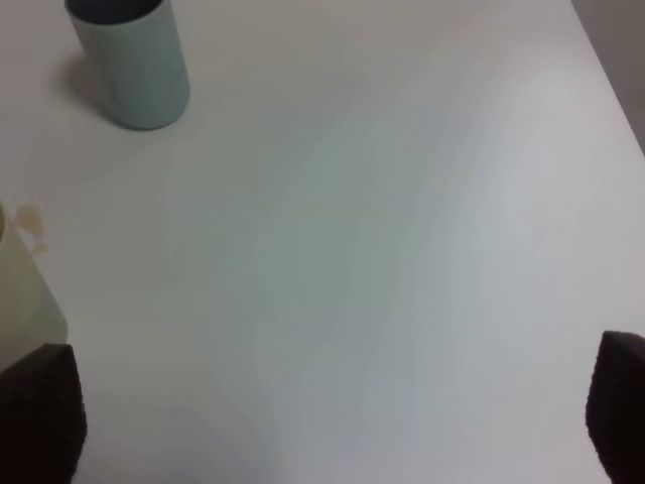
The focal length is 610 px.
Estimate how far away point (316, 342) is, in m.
0.36
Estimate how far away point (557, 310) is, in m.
0.37
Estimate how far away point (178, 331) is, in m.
0.37
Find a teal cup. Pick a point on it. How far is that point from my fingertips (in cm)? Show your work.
Where the fingertips would meet: at (343, 401), depth ≈ 12.0 cm
Teal cup: at (132, 61), depth ≈ 40.5 cm
Ahead = object depth - fingertip depth = 40.5 - 12.0 = 28.5 cm
Right of the fingertips ≈ -12.9 cm
Down from the fingertips ≈ -15.3 cm
Distance = √(ahead² + right² + down²) = √(28.5² + (-12.9)² + (-15.3)²) = 34.8 cm
